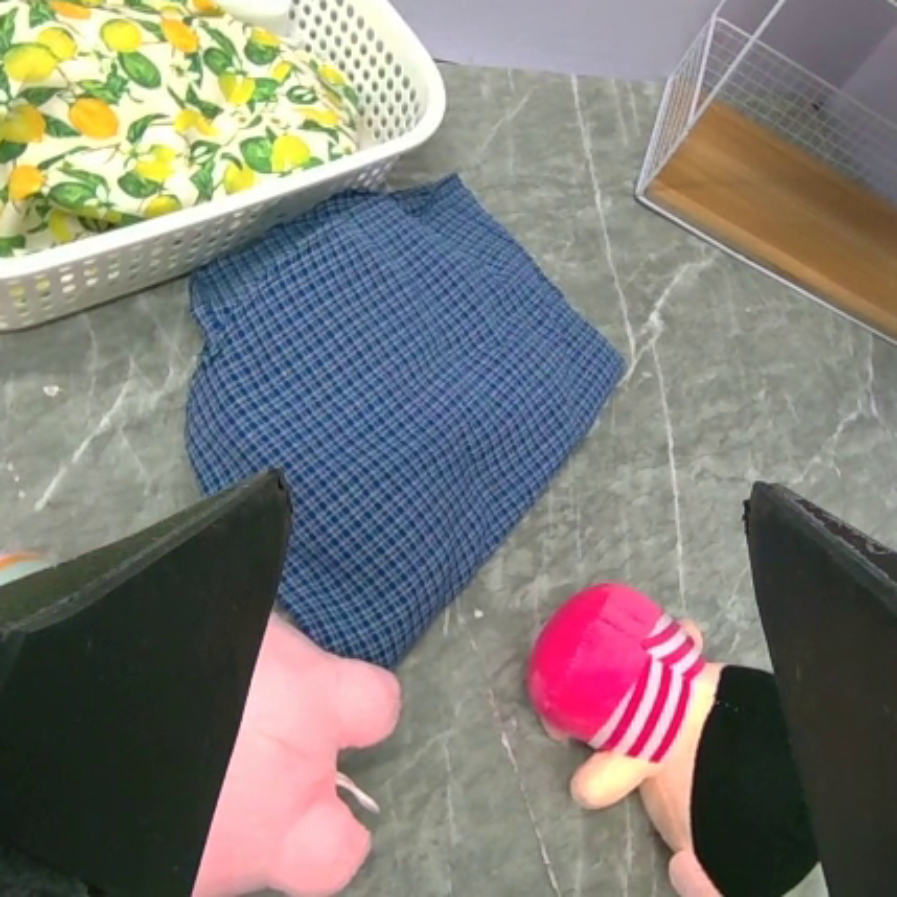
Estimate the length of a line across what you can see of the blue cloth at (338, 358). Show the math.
Real span ≈ 22.5 cm
Edges: (241, 252), (502, 537)
Apparent span = √((502 - 241)² + (537 - 252)²) = 386 px
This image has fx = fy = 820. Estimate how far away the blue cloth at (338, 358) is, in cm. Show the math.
Depth = focal length × real span / apparent span = 820 × 22.5 / 386 = 47.8 cm
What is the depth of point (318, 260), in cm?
44.7
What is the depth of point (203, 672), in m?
0.114
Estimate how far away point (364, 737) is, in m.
0.346
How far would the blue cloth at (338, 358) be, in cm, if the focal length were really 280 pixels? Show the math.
Depth = focal length × real span / apparent span = 280 × 22.5 / 386 = 16.3 cm
